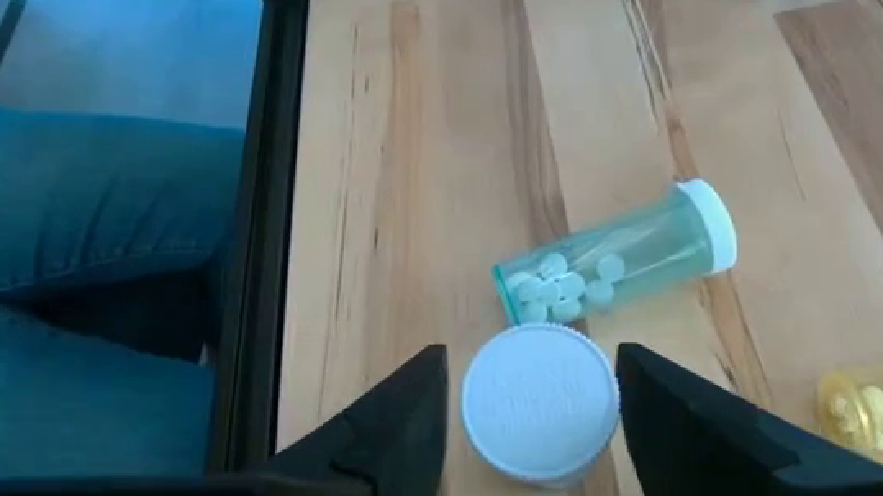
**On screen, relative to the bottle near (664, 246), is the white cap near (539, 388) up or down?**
down

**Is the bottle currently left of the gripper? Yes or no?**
no

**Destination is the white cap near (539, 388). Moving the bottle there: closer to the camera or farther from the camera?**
closer

